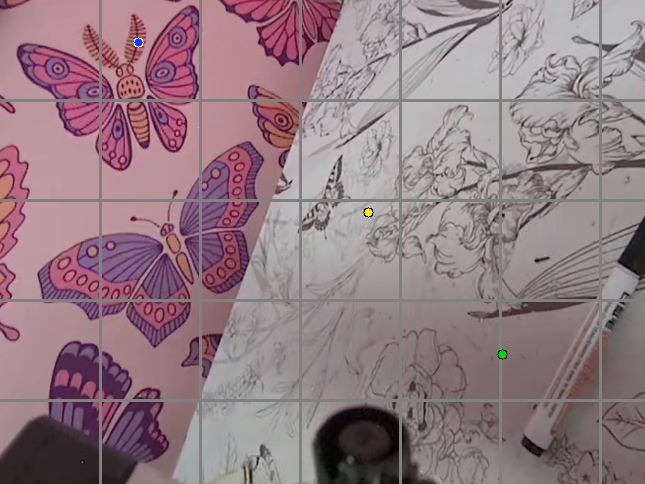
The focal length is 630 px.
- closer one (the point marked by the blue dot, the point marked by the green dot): The point marked by the green dot
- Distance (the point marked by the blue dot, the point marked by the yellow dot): 378 millimetres
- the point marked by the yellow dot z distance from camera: 578 millimetres
